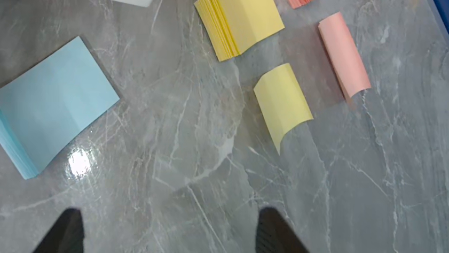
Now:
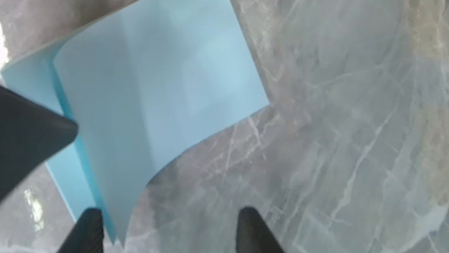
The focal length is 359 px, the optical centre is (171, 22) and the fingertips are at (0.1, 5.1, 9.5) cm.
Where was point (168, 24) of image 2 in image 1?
[58, 70]
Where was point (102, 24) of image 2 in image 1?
[23, 75]
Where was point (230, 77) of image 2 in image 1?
[96, 91]
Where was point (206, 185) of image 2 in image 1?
[97, 153]
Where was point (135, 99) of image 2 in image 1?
[48, 109]
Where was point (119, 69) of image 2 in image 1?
[34, 96]
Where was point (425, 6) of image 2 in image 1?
[192, 37]
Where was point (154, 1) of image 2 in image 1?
[49, 60]
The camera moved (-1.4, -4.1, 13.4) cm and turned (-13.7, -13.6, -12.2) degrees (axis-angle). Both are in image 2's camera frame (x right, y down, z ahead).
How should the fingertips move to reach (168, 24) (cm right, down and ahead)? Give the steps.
In image 1: (58, 70)
Lens distortion: small, but non-square pixels can throw off triangulation
Estimated depth: about 12.4 cm
Right of the camera = (x - centre x) * depth / focal length = (168 - 171) * 12.4 / 359 = -0.1 cm
Down from the camera = (y - centre y) * depth / focal length = (24 - 22) * 12.4 / 359 = 0.1 cm
From the fingertips = (right, down, depth) - fingertips = (-0.1, 0.1, 12.4) - (0.1, 5.1, 9.5) = (-0.2, -5.0, 2.9) cm
Between the fingers? no
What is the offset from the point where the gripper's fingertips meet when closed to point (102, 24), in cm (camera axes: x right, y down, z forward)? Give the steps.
In image 1: (23, 75)
Lens distortion: small, but non-square pixels can throw off triangulation
Estimated depth: about 11.8 cm
Right of the camera = (x - centre x) * depth / focal length = (102 - 171) * 11.8 / 359 = -2.3 cm
Down from the camera = (y - centre y) * depth / focal length = (24 - 22) * 11.8 / 359 = 0.1 cm
From the fingertips = (right, down, depth) - fingertips = (-2.3, 0.1, 11.8) - (0.1, 5.1, 9.5) = (-2.4, -5.0, 2.3) cm
Between the fingers? no
